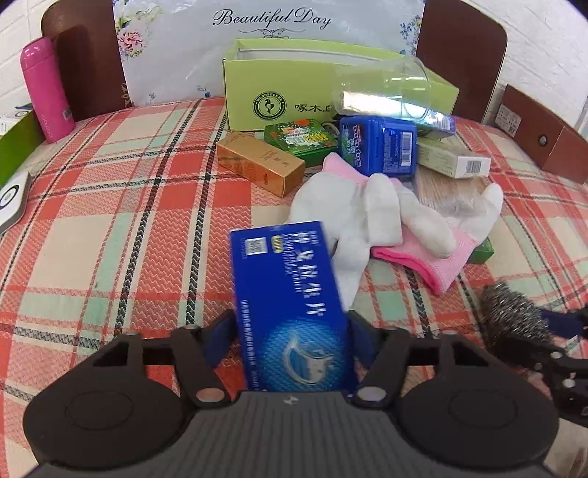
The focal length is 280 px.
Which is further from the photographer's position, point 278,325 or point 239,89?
point 239,89

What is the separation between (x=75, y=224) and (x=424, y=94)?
34.0 centimetres

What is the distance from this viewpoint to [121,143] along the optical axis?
10.83 inches

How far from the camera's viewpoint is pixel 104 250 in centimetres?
18.2

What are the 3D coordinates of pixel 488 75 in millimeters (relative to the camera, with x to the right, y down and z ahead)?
(393, -344, 349)

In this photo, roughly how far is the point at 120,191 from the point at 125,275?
101 millimetres

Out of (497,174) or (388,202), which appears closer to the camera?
(388,202)

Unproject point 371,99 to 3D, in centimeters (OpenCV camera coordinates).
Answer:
(7.0, -12.9, 20.3)

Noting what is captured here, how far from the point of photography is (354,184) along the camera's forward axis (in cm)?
20.5

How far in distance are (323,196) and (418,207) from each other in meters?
0.071

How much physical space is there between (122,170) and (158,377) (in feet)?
0.720

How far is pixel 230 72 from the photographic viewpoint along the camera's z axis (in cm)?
22.8

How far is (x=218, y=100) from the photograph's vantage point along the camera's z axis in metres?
0.355

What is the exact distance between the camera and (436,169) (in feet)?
0.708

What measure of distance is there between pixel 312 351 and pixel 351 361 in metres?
0.020

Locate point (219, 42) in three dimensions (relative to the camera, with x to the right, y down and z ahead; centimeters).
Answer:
(-10.5, -30.8, 31.1)

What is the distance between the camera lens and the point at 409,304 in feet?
0.566

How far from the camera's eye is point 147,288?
0.552 ft

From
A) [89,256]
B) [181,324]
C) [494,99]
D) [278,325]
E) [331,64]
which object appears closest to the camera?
[278,325]

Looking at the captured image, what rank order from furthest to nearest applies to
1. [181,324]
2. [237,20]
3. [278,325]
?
[237,20], [181,324], [278,325]

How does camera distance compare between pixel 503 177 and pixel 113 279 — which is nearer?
pixel 113 279

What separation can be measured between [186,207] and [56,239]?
135 mm

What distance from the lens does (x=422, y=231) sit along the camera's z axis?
172mm
